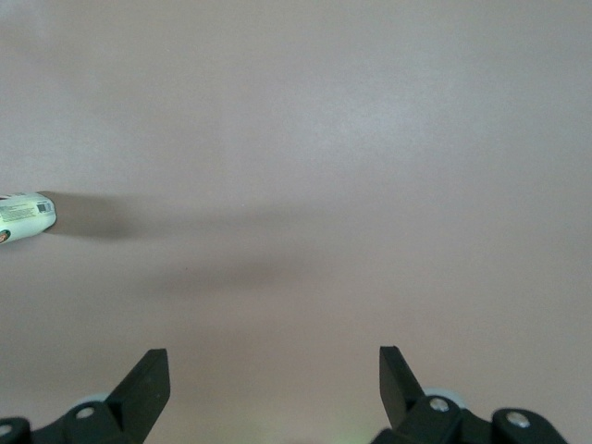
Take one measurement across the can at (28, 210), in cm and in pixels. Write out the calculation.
Actual span ≈ 7.0 cm
Endpoints: (28, 193), (28, 236)
Span in pixels = 236 - 193 = 43 px
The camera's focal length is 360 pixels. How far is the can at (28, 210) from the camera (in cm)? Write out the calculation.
Depth = focal length · actual span / span in pixels = 360 · 7.0 / 43 = 58.6 cm
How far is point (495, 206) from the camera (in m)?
0.602
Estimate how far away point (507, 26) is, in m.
0.552
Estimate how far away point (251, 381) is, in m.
0.671
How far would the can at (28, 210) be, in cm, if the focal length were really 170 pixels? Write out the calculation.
Depth = focal length · actual span / span in pixels = 170 · 7.0 / 43 = 27.7 cm
